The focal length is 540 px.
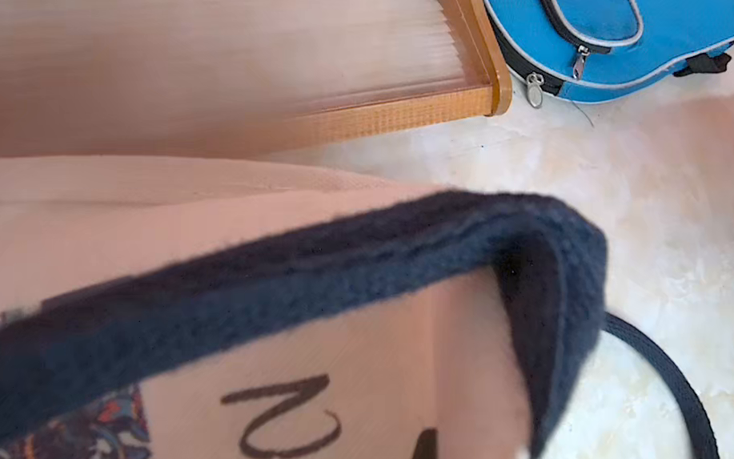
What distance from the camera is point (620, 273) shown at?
1.253 feet

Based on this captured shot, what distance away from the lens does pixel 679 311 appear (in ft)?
1.256

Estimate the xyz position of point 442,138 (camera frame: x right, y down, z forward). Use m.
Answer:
(0.056, -0.063, 0.382)

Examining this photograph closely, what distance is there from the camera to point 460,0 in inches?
15.22

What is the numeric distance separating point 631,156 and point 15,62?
430 millimetres

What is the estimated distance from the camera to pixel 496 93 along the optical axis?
36.6 centimetres

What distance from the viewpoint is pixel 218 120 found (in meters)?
0.351

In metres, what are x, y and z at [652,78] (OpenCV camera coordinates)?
(0.241, -0.119, 0.411)

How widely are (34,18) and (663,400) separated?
46.8cm

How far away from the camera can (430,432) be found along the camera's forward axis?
9.2 centimetres

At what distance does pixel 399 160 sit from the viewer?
372 mm

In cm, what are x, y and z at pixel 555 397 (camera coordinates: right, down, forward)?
(3.0, 2.4, 8.4)

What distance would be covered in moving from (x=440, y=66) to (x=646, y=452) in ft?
0.930

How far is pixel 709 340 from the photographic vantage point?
38.1 centimetres

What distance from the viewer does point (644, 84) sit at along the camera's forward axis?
16.34 inches

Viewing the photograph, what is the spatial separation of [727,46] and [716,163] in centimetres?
10.8

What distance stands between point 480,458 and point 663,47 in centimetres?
43.6

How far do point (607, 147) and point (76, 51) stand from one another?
37.9 cm
